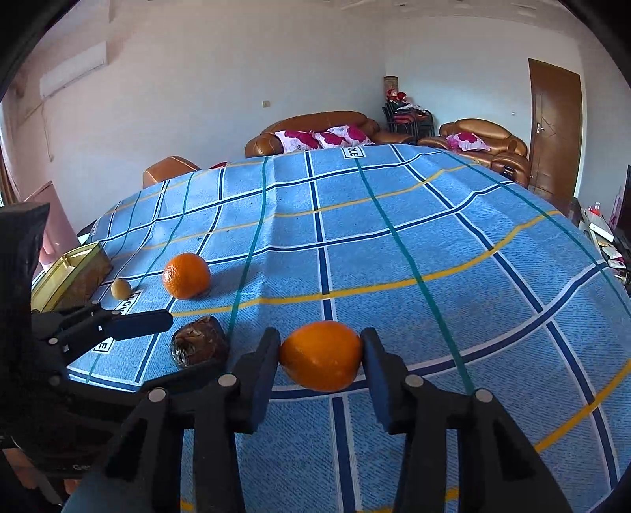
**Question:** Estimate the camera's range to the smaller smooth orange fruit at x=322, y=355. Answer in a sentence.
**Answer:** The depth of the smaller smooth orange fruit at x=322, y=355 is 9.9 cm.

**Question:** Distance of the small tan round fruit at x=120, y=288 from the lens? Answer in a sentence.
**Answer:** Seen from the camera, the small tan round fruit at x=120, y=288 lies at a depth of 21.7 cm.

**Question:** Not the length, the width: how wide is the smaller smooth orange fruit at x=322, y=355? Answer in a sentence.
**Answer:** To grasp the smaller smooth orange fruit at x=322, y=355, the gripper must open about 3.8 cm.

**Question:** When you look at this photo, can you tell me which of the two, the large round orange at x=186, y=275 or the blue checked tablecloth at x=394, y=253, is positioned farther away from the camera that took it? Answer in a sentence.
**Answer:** Ranking the large round orange at x=186, y=275 and the blue checked tablecloth at x=394, y=253 by depth, the farther comes out as the blue checked tablecloth.

